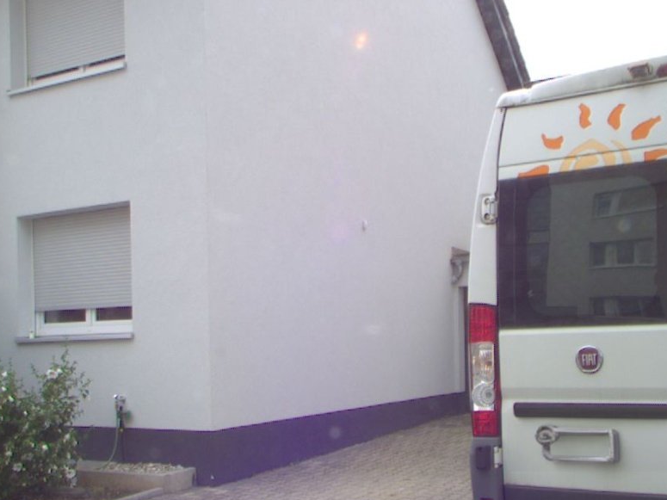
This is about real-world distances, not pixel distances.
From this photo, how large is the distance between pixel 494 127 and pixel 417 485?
4.50m

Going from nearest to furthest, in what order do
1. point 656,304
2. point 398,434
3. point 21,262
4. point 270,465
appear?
point 656,304
point 270,465
point 21,262
point 398,434

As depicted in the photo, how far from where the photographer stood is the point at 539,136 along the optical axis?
402cm

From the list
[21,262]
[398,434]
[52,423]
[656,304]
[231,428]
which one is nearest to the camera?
[656,304]

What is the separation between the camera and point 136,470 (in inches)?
313

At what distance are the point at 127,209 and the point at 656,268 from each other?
6317 millimetres

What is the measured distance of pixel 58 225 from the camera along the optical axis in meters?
9.32

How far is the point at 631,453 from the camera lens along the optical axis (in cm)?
358

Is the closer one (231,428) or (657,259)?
(657,259)

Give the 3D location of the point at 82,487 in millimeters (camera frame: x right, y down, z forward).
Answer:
(-2387, 2159, 7739)

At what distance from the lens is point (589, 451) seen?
367 cm

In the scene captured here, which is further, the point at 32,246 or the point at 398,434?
the point at 398,434

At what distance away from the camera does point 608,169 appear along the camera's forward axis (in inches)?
150

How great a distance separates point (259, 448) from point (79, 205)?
3.09 m

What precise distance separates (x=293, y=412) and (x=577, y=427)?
5784 millimetres

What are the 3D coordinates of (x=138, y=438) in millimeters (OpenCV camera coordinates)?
(-1960, 1811, 8240)

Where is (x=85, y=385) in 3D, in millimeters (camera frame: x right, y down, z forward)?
(-2593, 1365, 8647)

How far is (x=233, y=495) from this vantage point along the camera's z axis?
7.33 metres

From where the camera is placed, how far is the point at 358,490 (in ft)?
24.5

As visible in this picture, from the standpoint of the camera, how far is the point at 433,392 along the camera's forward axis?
12.7m

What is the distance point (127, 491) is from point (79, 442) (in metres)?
0.62

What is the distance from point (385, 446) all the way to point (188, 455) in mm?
3157
